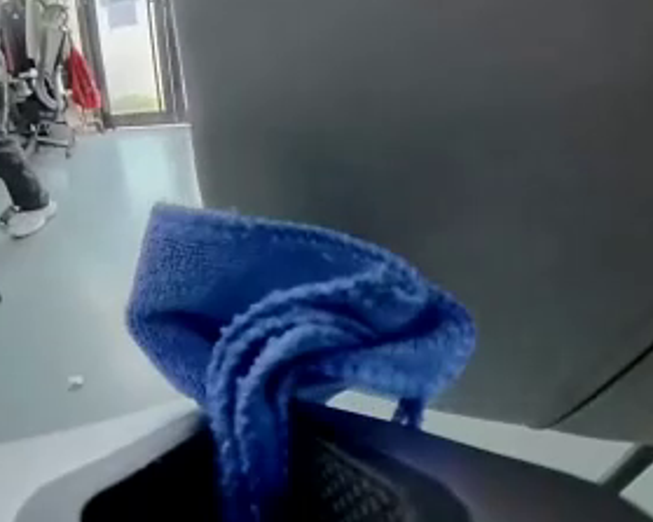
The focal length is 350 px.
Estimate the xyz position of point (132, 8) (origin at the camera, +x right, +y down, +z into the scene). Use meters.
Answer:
(-1.668, -2.272, 2.395)

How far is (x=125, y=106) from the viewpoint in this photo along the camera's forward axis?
2.885 m

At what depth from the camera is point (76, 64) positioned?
220.7 centimetres

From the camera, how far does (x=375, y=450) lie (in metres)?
0.090

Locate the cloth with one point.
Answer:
(296,317)

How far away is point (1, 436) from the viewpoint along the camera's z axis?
1.653ft

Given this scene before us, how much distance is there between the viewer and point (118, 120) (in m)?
2.919

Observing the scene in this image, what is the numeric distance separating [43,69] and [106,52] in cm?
103.3

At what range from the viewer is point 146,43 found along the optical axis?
2586 mm

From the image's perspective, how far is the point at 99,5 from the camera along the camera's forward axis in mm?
2334

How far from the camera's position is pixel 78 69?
223.1 centimetres

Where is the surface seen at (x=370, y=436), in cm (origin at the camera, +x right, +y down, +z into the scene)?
(1.3, 4.8, 9.3)
